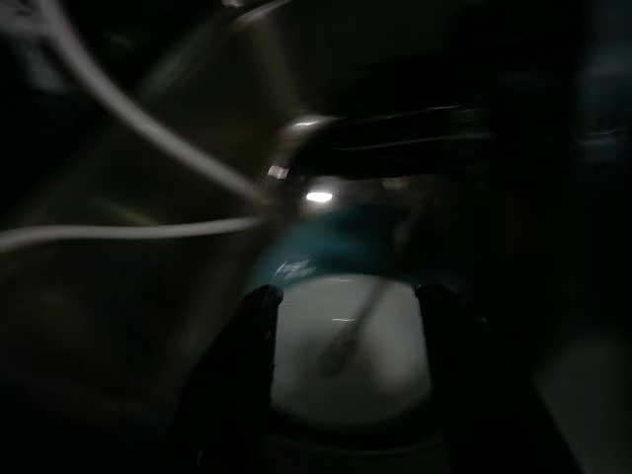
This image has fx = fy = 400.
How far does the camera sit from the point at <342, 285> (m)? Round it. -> approx. 0.30 meters
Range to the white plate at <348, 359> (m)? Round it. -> approx. 0.27 meters
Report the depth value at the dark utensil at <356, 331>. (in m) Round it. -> approx. 0.28 meters
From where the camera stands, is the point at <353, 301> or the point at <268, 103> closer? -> the point at <353, 301>
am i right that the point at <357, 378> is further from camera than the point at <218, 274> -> no
